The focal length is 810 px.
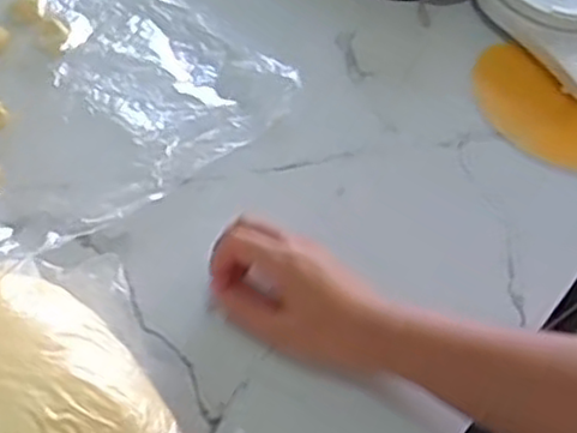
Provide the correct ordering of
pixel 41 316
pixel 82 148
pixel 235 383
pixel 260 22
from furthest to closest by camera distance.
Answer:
pixel 260 22 > pixel 82 148 > pixel 235 383 > pixel 41 316

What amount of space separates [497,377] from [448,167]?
8.98 inches

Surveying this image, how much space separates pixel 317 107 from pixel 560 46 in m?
0.241

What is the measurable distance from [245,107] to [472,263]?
0.720 feet

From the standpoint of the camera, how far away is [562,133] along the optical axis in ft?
2.340

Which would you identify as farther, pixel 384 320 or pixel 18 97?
pixel 18 97

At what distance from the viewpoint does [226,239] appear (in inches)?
21.36

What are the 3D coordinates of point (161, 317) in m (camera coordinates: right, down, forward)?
(-0.086, 0.067, 0.551)

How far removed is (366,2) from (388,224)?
0.260 m

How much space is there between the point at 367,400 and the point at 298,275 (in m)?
0.090

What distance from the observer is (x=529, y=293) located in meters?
0.619

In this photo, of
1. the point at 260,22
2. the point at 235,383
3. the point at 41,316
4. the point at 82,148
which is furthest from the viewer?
the point at 260,22

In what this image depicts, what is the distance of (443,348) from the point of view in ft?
1.671

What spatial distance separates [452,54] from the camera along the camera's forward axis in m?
0.755

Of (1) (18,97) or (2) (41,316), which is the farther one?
(1) (18,97)

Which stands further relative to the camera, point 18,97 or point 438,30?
point 438,30

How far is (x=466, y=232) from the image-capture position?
646 millimetres

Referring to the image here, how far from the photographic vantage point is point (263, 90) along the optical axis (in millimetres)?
687

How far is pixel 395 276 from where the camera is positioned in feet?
2.041

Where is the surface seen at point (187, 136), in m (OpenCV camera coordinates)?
(-0.081, -0.064, 0.638)

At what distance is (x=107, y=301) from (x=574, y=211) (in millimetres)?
372

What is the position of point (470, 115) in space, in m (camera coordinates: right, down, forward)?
(0.157, -0.089, 0.708)

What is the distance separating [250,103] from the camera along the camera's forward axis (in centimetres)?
68.1
